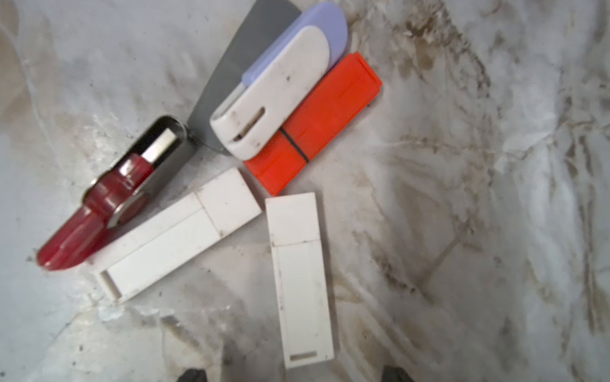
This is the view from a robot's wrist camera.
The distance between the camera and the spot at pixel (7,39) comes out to 10.1 centimeters.
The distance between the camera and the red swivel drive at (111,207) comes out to 8.8 centimeters.
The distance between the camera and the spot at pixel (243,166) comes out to 11.1 centimeters.
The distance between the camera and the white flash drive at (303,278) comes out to 10.5 centimeters.
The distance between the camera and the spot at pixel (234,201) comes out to 10.3 centimeters.
